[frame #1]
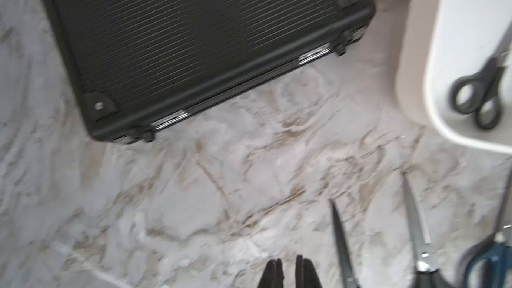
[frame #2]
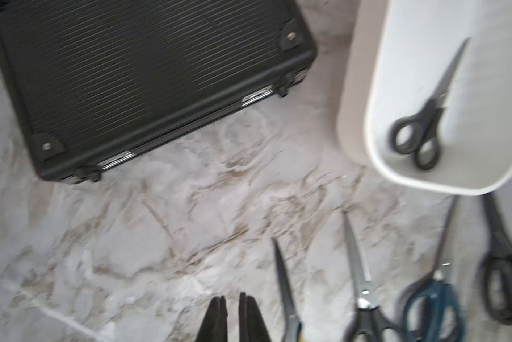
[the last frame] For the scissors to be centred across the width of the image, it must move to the left.
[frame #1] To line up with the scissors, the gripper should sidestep right.
